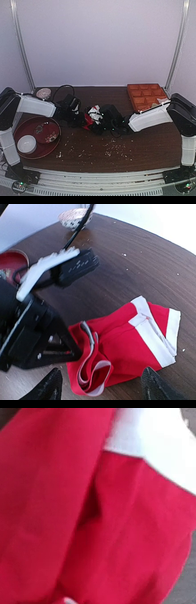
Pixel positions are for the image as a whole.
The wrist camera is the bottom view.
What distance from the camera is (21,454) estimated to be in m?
0.088

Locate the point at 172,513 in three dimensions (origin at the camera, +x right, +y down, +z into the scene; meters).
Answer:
(0.032, 0.003, 0.126)

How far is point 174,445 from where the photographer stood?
0.126 meters

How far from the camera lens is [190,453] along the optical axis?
5.17 inches

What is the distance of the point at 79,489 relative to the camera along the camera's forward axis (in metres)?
0.082

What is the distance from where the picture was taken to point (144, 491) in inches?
4.63

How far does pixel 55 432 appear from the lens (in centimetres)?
8.4

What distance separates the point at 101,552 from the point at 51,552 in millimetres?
28

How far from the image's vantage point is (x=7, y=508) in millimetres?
84

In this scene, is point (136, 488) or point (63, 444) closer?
point (63, 444)

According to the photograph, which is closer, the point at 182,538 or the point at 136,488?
the point at 136,488

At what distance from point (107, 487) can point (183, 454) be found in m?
0.045

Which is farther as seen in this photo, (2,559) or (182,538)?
(182,538)

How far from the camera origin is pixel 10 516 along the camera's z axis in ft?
0.276

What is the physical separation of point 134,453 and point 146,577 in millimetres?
50

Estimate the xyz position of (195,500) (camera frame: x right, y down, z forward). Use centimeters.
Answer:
(4.5, -0.4, 13.5)
